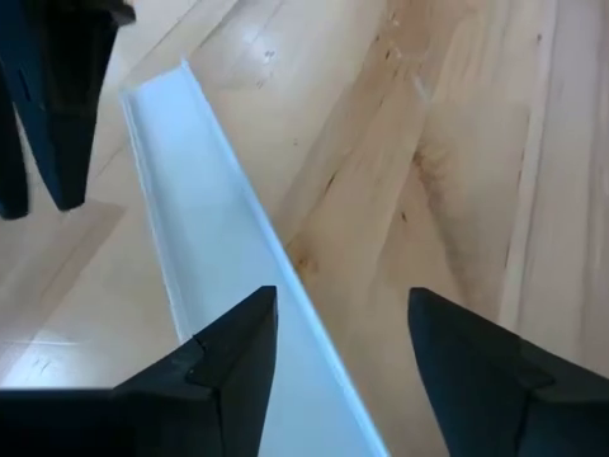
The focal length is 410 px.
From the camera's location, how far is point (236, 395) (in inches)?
2.63

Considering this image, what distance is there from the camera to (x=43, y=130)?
14.1 cm

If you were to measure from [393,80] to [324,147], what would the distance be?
60 mm

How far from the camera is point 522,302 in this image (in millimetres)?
143

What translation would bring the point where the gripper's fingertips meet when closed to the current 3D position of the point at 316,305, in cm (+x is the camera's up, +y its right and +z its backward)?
(-1.0, -0.6, -5.3)

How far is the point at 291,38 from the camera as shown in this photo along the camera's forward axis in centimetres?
28.7

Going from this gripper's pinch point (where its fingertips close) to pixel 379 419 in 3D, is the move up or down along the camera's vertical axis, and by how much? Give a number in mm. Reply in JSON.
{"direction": "down", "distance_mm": 42}

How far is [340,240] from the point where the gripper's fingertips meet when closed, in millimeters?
70

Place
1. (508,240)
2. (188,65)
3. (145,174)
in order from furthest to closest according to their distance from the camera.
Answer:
(188,65) > (145,174) > (508,240)

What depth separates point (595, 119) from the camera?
0.180 meters

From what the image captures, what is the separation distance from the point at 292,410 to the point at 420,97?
0.167 meters

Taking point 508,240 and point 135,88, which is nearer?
point 508,240

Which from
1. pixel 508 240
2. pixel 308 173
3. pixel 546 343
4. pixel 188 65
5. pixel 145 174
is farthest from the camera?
pixel 188 65

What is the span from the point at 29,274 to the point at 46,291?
0.77 inches

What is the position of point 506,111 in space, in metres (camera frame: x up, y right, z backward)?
(0.056, 0.097, -0.196)

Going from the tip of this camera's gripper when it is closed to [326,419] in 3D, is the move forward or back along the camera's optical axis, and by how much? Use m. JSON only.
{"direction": "forward", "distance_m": 0.028}

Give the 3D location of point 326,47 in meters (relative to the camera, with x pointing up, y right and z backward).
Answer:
(0.118, 0.015, -0.268)

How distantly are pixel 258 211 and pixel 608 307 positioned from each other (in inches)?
5.66

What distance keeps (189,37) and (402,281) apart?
27.5 cm

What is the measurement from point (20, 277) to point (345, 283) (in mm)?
174

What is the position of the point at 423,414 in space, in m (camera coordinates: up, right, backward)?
(-0.060, 0.038, -0.131)

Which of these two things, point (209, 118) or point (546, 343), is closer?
point (546, 343)

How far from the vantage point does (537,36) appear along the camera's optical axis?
8.78 inches

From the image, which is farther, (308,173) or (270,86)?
(270,86)

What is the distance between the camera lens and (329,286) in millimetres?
166

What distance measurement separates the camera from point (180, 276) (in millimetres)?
189

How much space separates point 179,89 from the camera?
28.3 centimetres
